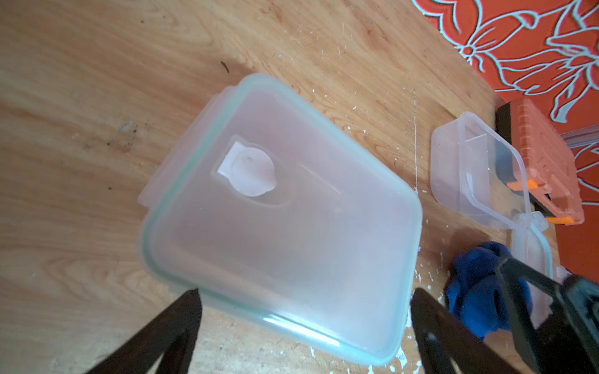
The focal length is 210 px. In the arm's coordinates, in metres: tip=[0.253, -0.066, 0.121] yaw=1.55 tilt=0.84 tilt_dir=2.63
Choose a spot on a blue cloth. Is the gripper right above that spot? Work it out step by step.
Blue cloth: at (479, 291)
Where the gripper would land: (246, 269)
Offset right in the picture ≈ 0.298 m
Offset up in the picture ≈ -0.040 m
Picture right, in the arm's axes = (cos(yaw), sin(yaw)) = (cos(1.55), sin(1.55)) = (0.021, 1.000)
Picture up, in the arm's axes = (-sin(yaw), cos(yaw)) = (-1.000, 0.021)
Move = offset right · picture right + offset up · picture up = 0.298 · (0.021, 1.000) + (-0.040) · (-1.000, 0.021) = (0.046, 0.297) m
New position = tip + move = (0.253, -0.066) + (0.046, 0.297) = (0.299, 0.231) m
Length of the move = √(0.046² + 0.297²) = 0.301 m
Lined up (within 0.02 m)? 0.301 ≥ 0.02, so no
